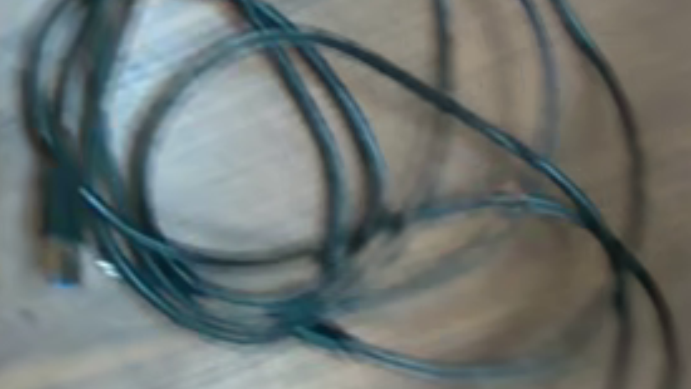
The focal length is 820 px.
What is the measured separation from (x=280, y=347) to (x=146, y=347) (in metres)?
0.050

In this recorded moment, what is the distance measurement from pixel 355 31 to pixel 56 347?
15.7 cm

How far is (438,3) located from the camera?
12.69 inches

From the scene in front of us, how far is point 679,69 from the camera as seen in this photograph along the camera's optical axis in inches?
14.53

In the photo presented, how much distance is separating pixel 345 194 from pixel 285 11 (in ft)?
0.230

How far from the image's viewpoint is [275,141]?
29.8 cm

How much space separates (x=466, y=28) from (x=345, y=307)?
11.8 centimetres

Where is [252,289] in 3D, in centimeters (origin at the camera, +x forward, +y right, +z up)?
(29.7, -3.4, -3.5)

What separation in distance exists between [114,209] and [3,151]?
1.59 inches

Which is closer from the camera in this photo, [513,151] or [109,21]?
[109,21]

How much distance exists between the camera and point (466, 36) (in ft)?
1.075

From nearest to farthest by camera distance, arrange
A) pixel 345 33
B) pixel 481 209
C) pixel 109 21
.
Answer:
1. pixel 109 21
2. pixel 345 33
3. pixel 481 209

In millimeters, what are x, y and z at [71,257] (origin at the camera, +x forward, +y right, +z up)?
(272, -94, -21)

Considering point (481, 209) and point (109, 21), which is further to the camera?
point (481, 209)

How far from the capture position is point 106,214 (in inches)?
10.66

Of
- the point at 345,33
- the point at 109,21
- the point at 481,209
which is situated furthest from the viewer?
the point at 481,209

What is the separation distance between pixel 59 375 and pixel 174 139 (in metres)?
0.091

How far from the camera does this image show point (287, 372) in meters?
0.303

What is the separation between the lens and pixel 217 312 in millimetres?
292

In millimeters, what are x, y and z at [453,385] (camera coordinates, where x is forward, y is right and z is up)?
(331, 43, -78)

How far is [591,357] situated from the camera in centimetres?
35.7

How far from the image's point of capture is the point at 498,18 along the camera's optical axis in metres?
0.333
